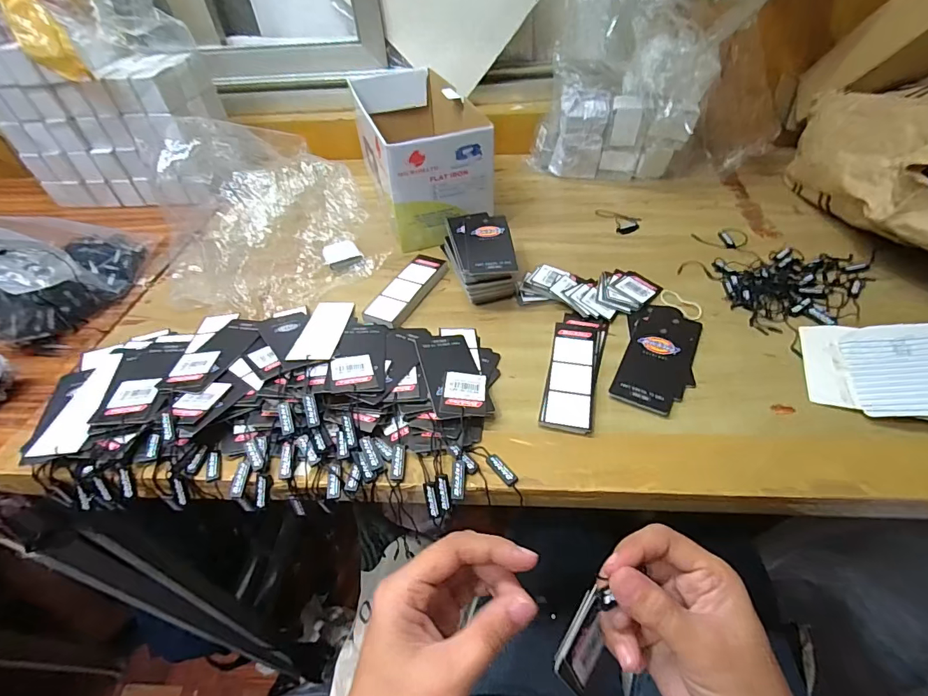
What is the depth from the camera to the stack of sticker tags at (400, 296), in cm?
49.5
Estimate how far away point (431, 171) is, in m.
0.558
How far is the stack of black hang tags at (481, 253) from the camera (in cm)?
49.9
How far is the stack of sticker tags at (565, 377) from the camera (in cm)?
39.9
